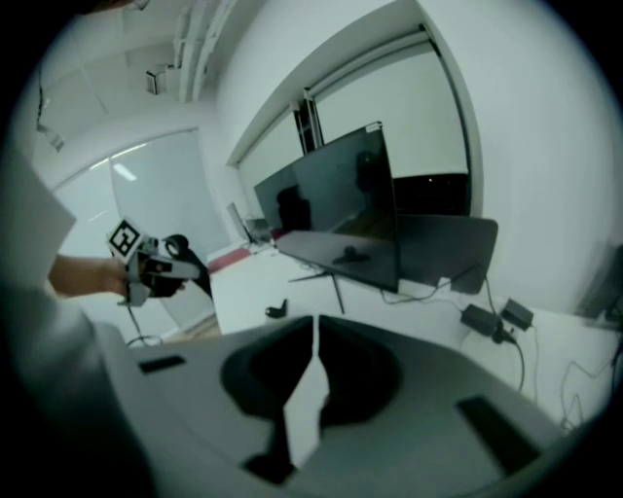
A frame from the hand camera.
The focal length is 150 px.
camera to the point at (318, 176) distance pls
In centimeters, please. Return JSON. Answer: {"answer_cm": 33}
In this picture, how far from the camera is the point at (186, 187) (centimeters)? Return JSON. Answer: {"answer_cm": 137}
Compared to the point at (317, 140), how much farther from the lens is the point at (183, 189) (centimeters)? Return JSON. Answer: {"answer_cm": 58}
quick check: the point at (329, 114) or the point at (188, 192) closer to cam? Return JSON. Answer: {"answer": "point at (329, 114)"}
